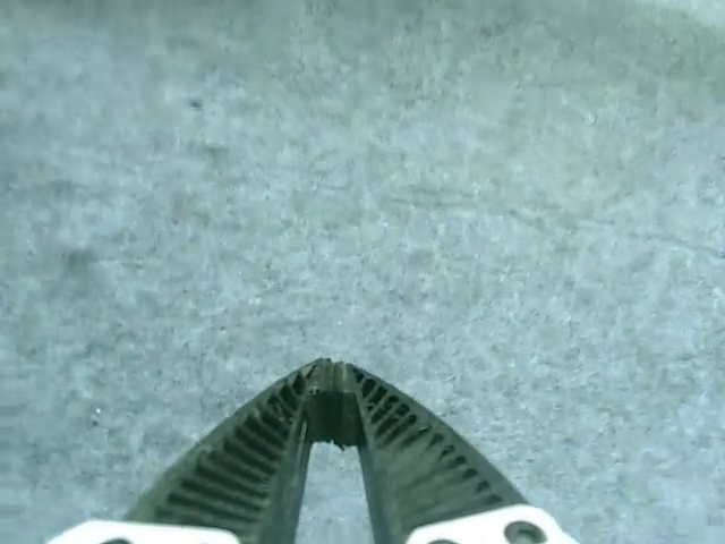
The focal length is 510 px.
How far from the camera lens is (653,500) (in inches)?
8.10

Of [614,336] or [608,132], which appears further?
[608,132]

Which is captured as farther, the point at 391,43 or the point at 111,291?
the point at 391,43

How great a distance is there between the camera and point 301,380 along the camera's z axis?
11.4 cm

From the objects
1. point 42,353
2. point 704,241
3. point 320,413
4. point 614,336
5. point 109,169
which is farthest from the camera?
point 704,241

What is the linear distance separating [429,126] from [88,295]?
15.2cm

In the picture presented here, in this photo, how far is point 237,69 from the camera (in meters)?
0.216

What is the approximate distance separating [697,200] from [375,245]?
0.536 ft

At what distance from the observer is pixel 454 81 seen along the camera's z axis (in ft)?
0.777

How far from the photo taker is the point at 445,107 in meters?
0.232

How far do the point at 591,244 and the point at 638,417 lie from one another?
7.6 centimetres

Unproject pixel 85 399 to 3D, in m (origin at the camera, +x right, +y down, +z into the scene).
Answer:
(-0.097, 0.042, 0.172)

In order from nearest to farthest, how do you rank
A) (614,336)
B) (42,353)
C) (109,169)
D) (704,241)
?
(42,353) → (109,169) → (614,336) → (704,241)

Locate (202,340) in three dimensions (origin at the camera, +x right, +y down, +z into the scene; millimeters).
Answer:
(-62, 24, 184)

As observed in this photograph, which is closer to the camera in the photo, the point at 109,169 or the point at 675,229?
the point at 109,169

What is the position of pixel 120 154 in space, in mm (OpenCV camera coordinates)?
(-97, -45, 196)

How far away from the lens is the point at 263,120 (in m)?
0.212

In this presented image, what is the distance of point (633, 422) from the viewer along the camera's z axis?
0.696 ft

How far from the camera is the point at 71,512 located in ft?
0.534

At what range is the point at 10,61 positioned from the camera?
0.198m

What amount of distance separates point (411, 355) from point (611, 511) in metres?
0.099

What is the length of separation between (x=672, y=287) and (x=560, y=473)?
10.1cm

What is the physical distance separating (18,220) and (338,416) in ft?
0.476
